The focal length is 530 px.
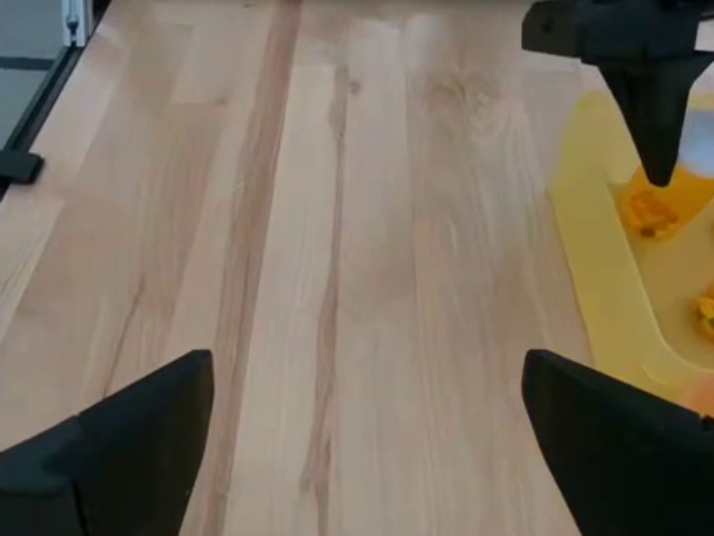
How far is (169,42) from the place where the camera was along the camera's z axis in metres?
0.451

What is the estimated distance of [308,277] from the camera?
316mm

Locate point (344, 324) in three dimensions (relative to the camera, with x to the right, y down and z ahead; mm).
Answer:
(-8, 33, 299)

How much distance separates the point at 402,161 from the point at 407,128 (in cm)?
3.6

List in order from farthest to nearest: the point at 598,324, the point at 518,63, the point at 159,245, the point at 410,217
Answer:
the point at 518,63, the point at 410,217, the point at 159,245, the point at 598,324

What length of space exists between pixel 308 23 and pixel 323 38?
2.7cm

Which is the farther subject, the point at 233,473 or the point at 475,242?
the point at 475,242

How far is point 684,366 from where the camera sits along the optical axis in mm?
224

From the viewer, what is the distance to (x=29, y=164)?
13.67 inches

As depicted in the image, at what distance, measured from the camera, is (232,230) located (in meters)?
0.334

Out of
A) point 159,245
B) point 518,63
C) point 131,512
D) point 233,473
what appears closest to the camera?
point 131,512

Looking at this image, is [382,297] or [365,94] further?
[365,94]

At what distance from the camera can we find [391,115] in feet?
1.342

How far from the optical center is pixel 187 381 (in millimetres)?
87

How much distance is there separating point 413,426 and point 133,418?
21.5cm

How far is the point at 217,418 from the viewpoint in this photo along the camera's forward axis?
262 mm

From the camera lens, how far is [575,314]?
12.34 inches

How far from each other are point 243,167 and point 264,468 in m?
0.209

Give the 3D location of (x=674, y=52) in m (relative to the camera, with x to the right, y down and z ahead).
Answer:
(0.135, -0.092, 0.235)

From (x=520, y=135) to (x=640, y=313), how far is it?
199 millimetres

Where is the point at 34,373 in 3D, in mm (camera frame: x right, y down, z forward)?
(-175, 57, 268)

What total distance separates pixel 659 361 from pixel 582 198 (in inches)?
4.51

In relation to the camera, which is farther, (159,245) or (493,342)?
(159,245)
